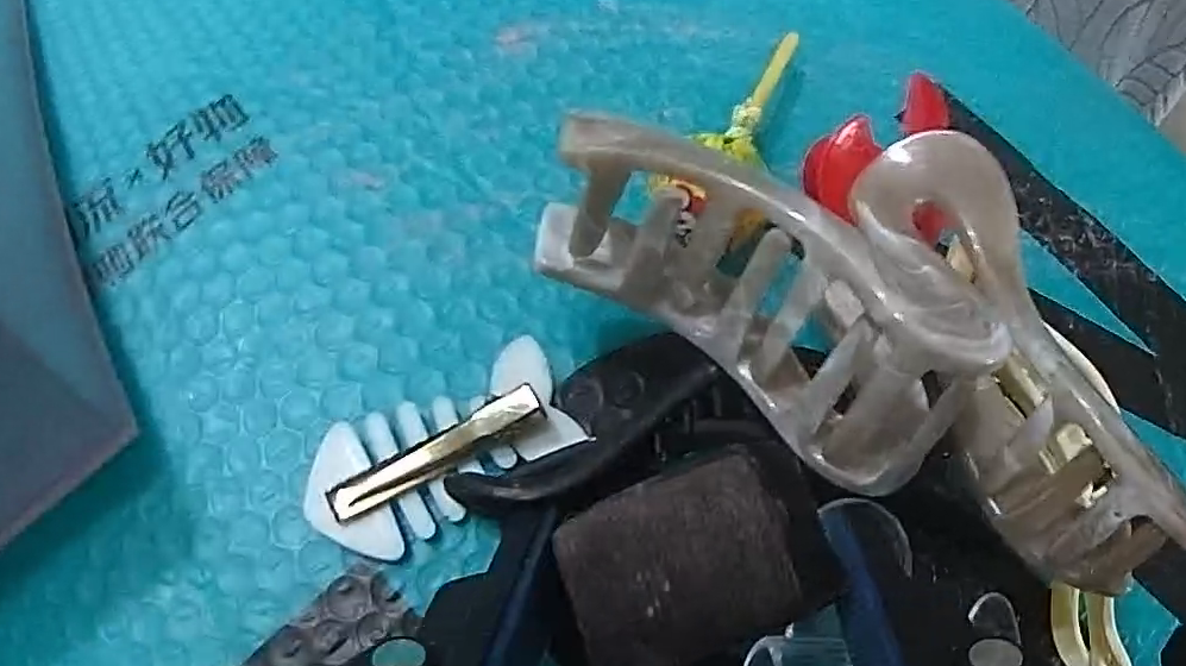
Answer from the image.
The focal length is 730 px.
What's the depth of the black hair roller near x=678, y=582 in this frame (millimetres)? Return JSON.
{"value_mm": 92}
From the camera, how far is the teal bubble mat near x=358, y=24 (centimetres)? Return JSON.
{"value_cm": 17.7}
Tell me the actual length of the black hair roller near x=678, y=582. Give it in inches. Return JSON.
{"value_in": 1.5}
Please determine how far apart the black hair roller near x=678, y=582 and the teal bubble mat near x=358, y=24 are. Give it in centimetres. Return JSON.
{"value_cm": 17.1}
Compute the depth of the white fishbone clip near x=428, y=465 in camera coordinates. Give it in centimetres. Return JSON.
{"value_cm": 12.7}
